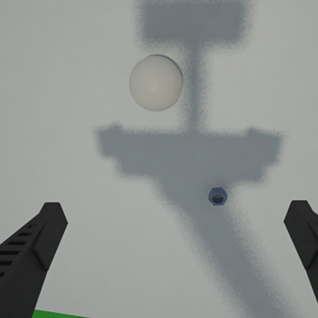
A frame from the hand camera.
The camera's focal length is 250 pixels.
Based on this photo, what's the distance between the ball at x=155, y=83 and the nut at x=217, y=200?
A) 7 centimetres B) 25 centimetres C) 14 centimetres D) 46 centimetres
C
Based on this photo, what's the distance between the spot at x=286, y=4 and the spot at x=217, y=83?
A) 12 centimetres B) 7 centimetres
B
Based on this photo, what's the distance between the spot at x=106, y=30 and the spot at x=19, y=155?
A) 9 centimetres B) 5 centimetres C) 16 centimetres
C
